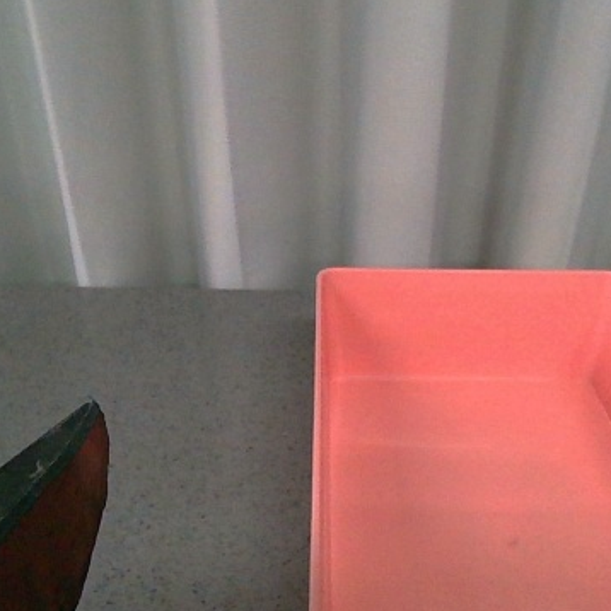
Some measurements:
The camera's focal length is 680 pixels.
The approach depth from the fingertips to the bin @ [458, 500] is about 24.8 cm.
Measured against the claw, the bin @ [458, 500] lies right.
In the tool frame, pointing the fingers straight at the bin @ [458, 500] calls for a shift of 8.5 cm to the right and 29.9 cm down.
